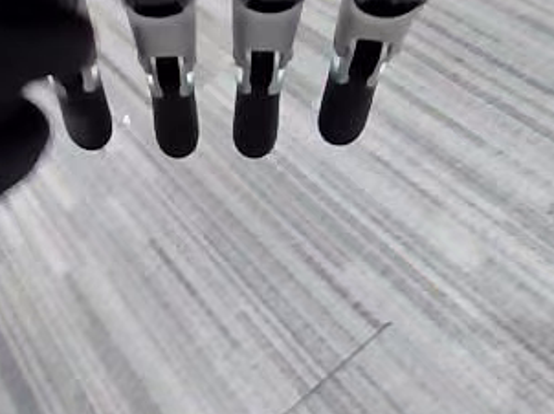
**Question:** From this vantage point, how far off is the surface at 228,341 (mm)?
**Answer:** 632 millimetres

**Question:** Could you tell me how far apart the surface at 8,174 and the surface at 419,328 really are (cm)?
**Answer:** 55.6 centimetres

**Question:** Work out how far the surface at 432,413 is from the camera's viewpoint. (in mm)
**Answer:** 537 millimetres

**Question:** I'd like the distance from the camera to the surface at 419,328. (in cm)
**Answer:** 58.1 centimetres

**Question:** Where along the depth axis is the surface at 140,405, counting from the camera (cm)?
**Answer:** 62.2 centimetres

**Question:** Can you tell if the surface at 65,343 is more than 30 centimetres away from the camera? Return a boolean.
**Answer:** True

